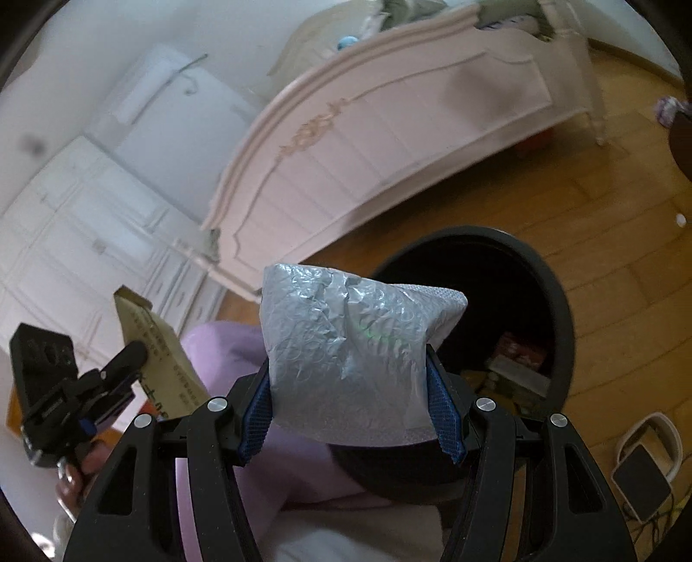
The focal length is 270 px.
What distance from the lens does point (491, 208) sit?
814 mm

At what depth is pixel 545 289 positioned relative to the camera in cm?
16.3

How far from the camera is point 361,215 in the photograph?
1021 mm

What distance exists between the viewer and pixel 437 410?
8.8 centimetres

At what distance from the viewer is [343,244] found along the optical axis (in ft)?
4.491

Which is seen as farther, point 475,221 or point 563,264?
point 475,221

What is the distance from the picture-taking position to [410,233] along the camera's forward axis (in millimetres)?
1055

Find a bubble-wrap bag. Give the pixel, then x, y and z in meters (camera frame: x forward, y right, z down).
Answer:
(347, 358), at (0.104, 0.000, 0.028)

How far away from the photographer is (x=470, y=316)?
388mm

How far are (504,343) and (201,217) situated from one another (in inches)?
117.88

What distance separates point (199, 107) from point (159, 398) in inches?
126.74

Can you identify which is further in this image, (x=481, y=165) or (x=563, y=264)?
(x=481, y=165)

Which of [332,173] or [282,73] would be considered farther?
[282,73]

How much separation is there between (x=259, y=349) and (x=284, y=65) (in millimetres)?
2931

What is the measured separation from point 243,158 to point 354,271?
0.667 meters

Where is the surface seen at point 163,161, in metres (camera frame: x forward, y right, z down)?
(2.128, -1.977, -1.357)

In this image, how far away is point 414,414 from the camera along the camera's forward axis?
0.106m

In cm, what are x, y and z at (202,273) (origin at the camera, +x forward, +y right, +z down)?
(237.3, -144.0, -14.6)
